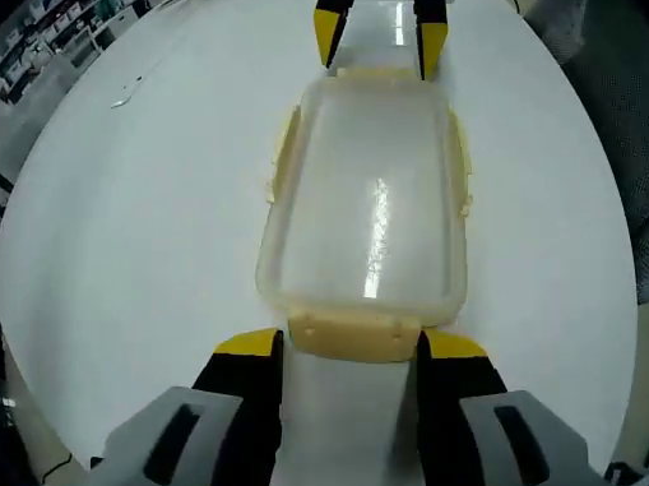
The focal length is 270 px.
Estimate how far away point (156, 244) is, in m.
0.156
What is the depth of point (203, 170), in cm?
18.1
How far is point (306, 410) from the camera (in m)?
0.107
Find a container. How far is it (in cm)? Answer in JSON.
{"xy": [362, 254], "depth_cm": 14.2}
